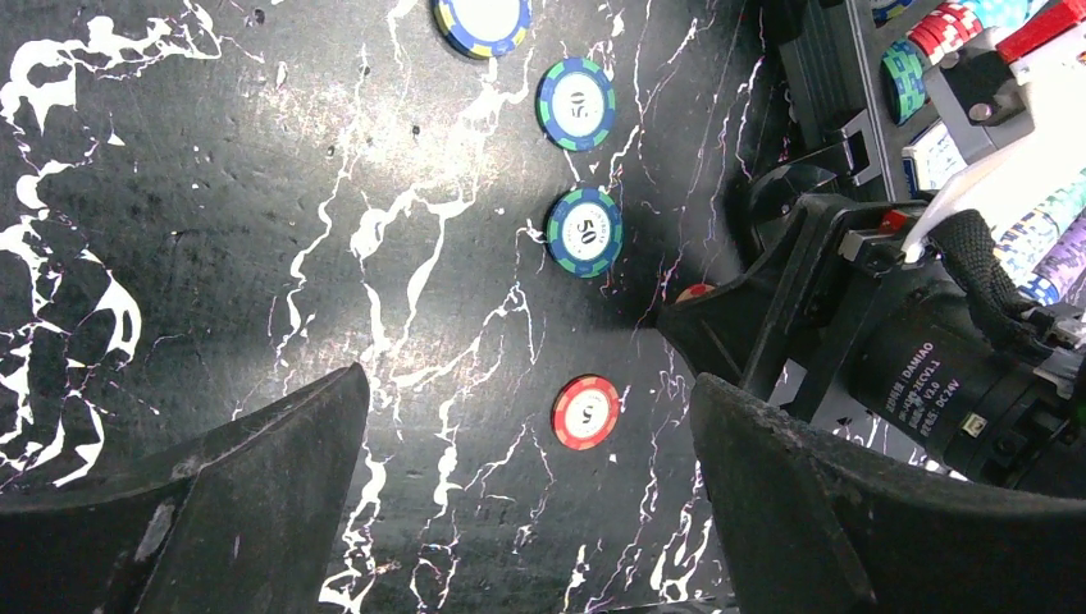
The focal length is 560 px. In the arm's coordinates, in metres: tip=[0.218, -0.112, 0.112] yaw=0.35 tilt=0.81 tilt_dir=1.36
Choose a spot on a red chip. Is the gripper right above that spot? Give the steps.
Red chip: at (585, 403)
Where the gripper would land: (413, 309)
Gap right in the picture ≈ 0.086 m
Gap up in the picture ≈ -0.058 m
Picture right, in the arm's axes = (cos(yaw), sin(yaw)) = (cos(0.35), sin(0.35)) = (0.939, 0.343)
Picture up, in the arm's axes = (-sin(yaw), cos(yaw)) = (-0.343, 0.939)
Move = gap right * picture right + gap up * picture up = 0.086 * (0.939, 0.343) + (-0.058) * (-0.343, 0.939) = (0.101, -0.025) m
Target = tip + move = (0.218, -0.112) + (0.101, -0.025) = (0.319, -0.137) m
Length of the move = sqrt(0.101^2 + (-0.025)^2) = 0.104 m
Lined up (within 0.02 m)? 0.104 >= 0.02, so no
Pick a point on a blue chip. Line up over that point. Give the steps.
Blue chip: at (575, 102)
Where the gripper would land: (413, 309)
Gap right in the picture ≈ 0.076 m
Gap up in the picture ≈ 0.087 m
Picture right, in the arm's axes = (cos(yaw), sin(yaw)) = (cos(0.35), sin(0.35)) = (0.939, 0.343)
Picture up, in the arm's axes = (-sin(yaw), cos(yaw)) = (-0.343, 0.939)
Move = gap right * picture right + gap up * picture up = 0.076 * (0.939, 0.343) + 0.087 * (-0.343, 0.939) = (0.042, 0.108) m
Target = tip + move = (0.218, -0.112) + (0.042, 0.108) = (0.260, -0.004) m
Length of the move = sqrt(0.042^2 + 0.108^2) = 0.116 m
Already lined up (within 0.02 m)? 0.116 >= 0.02, so no
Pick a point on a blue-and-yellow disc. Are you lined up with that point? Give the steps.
Blue-and-yellow disc: at (484, 26)
Where the gripper would land: (413, 309)
Gap right in the picture ≈ 0.031 m
Gap up in the picture ≈ 0.113 m
Picture right, in the arm's axes = (cos(yaw), sin(yaw)) = (cos(0.35), sin(0.35)) = (0.939, 0.343)
Picture up, in the arm's axes = (-sin(yaw), cos(yaw)) = (-0.343, 0.939)
Move = gap right * picture right + gap up * picture up = 0.031 * (0.939, 0.343) + 0.113 * (-0.343, 0.939) = (-0.010, 0.117) m
Target = tip + move = (0.218, -0.112) + (-0.010, 0.117) = (0.208, 0.005) m
Length of the move = sqrt((-0.010)^2 + 0.117^2) = 0.117 m
Lined up (within 0.02 m)? 0.117 >= 0.02, so no
